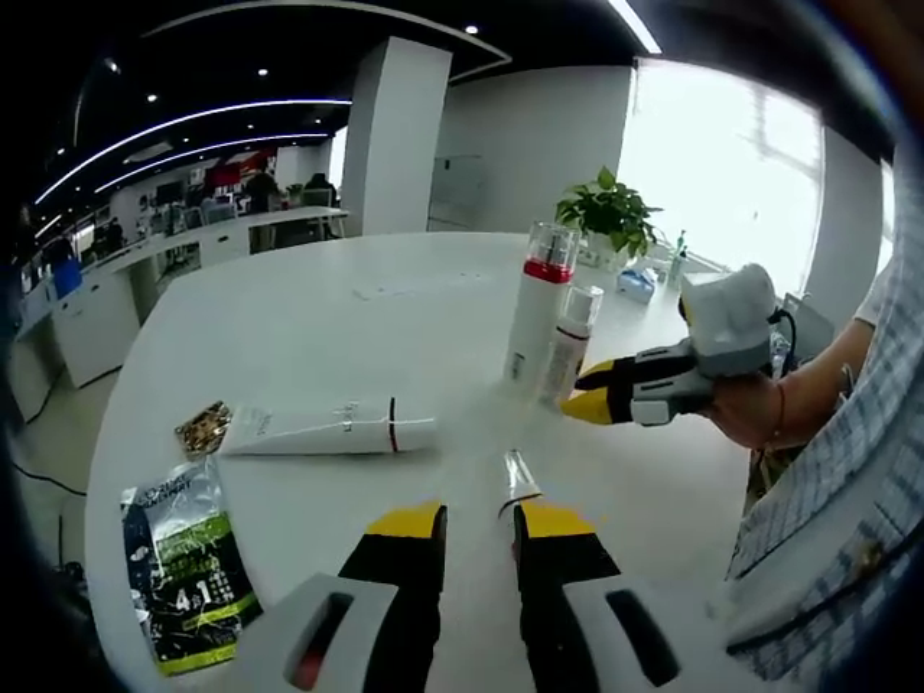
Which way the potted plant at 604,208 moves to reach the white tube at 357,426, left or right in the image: left.
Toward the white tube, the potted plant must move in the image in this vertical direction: down.
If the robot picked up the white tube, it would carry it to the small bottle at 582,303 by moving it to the right in the frame.
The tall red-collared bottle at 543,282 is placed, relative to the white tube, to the right in this shot.
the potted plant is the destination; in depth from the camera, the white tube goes farther
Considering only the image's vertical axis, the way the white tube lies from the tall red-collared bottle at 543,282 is down.
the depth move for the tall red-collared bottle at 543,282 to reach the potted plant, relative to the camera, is farther
